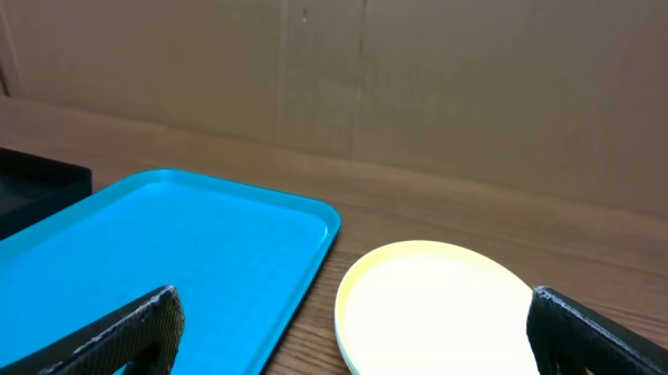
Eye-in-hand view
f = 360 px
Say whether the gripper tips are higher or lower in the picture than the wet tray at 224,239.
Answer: lower
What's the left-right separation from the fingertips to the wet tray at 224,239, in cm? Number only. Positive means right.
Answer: -14.9
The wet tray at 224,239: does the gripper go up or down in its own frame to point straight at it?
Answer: down
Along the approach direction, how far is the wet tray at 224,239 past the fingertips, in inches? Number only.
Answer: 10.6
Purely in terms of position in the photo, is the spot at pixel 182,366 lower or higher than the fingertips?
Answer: lower
